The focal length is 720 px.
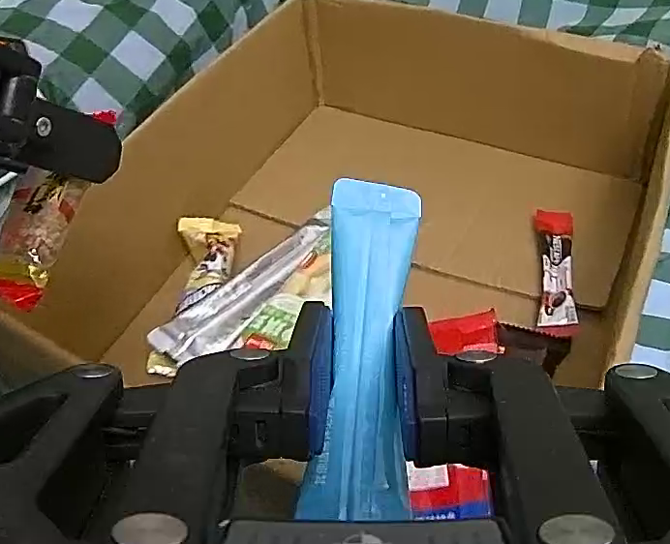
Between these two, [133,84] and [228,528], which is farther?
[133,84]

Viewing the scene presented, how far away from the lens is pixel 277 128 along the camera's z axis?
0.520 m

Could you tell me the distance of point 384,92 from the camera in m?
0.527

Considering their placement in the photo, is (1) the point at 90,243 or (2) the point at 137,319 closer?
(1) the point at 90,243

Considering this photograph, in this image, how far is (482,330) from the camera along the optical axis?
37.3 cm

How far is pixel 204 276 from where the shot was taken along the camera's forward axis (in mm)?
414

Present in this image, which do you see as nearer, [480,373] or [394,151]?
[480,373]

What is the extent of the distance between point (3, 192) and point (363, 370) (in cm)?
34.8

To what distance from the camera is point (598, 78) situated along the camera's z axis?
0.431m

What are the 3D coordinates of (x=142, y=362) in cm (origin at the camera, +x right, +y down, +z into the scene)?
(-11.0, 5.4, 40.7)

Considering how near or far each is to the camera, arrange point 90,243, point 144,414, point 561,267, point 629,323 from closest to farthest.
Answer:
point 144,414 < point 629,323 < point 90,243 < point 561,267

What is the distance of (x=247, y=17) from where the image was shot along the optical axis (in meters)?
0.589

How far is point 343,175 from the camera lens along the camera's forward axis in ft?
1.659

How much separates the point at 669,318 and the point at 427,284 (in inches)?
6.18

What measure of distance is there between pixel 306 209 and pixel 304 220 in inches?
0.45

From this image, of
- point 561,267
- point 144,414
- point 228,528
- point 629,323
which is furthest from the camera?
point 561,267

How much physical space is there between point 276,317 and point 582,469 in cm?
31.2

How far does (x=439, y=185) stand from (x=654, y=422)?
42.3 cm

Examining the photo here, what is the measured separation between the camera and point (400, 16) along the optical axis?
477 millimetres

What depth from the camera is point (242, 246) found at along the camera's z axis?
46.6 centimetres

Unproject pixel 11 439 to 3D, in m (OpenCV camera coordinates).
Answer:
(-0.039, 0.021, 0.080)

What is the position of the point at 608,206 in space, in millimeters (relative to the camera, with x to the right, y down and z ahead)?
(181, -40, 455)

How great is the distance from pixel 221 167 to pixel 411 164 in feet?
0.441
